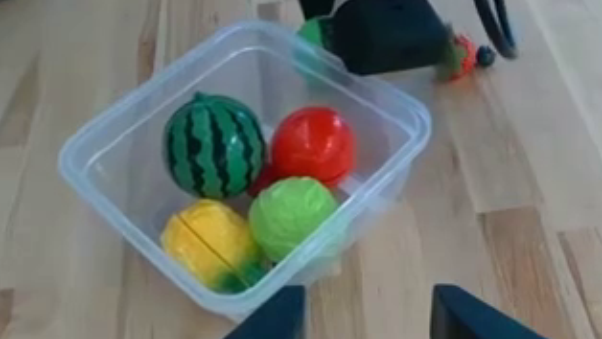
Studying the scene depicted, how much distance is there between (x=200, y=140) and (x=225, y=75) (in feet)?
0.296

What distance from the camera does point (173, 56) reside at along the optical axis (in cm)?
54.6

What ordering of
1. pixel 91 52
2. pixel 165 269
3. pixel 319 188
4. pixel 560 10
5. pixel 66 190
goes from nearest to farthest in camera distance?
pixel 165 269 < pixel 319 188 < pixel 66 190 < pixel 560 10 < pixel 91 52

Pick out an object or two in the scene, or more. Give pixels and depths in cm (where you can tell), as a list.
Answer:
- striped watermelon [213, 142]: 37.7 cm
- tupperware [106, 184]
- light-green ball [296, 213]: 35.2 cm
- red ball [311, 142]: 38.9 cm

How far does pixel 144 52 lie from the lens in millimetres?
554

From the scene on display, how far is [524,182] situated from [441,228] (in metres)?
0.065

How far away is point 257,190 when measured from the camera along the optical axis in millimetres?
405

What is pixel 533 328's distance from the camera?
1.126ft

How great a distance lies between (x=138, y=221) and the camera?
1.389 feet

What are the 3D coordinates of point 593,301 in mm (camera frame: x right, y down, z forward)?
(166, 75, 349)

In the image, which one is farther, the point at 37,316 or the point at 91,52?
the point at 91,52

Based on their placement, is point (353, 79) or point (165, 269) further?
point (353, 79)

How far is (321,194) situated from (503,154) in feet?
0.469

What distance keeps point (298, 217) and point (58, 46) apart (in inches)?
13.34

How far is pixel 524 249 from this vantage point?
37.6 cm

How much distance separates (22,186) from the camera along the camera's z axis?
46.8 centimetres

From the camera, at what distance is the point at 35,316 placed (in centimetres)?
39.2

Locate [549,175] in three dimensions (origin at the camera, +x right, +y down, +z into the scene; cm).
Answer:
(16.3, 0.4, 40.9)
